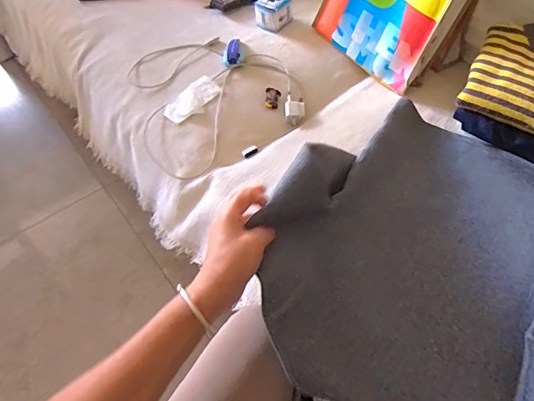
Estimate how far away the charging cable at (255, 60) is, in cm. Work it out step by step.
Edges: (141, 128), (301, 90)
Physical size: about 30.9 cm
Apparent size = sqrt((301 - 141)^2 + (128 - 90)^2) = 164 px
Focal length: about 410 px
Depth = focal length * physical size / apparent size = 410 * 30.9 / 164 = 77.2 cm
